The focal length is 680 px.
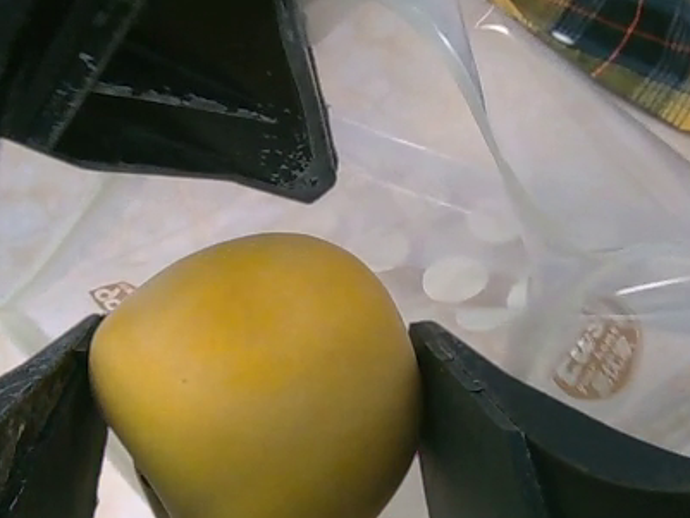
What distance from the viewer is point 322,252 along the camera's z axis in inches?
4.93

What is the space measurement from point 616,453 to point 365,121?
0.32m

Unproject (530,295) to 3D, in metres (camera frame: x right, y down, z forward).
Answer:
(0.087, 0.017, 0.326)

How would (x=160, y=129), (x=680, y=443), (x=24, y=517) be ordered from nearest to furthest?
1. (x=24, y=517)
2. (x=160, y=129)
3. (x=680, y=443)

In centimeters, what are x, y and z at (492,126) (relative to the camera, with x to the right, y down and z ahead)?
(7.9, -7.1, 36.9)

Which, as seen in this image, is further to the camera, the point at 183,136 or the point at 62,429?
the point at 183,136

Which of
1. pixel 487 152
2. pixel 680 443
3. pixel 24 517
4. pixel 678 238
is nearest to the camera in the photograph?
pixel 24 517

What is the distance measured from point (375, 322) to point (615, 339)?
229mm

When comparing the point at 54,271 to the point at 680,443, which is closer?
the point at 680,443

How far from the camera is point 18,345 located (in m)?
0.34

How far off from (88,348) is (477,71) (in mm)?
313

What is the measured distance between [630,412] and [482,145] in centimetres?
15.0

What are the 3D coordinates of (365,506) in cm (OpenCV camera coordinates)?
(0.3, 4.1, 11.4)

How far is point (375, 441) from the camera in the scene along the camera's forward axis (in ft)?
0.37

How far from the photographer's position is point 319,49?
1.350 feet

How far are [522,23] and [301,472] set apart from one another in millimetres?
344

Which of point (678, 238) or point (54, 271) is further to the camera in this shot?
point (54, 271)

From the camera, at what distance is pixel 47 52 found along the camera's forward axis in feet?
0.38

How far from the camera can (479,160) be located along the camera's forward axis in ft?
1.19

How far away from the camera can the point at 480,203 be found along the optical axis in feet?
1.15

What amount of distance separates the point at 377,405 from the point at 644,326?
0.788ft

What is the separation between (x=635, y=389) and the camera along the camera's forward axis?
11.99 inches

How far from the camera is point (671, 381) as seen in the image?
0.996ft
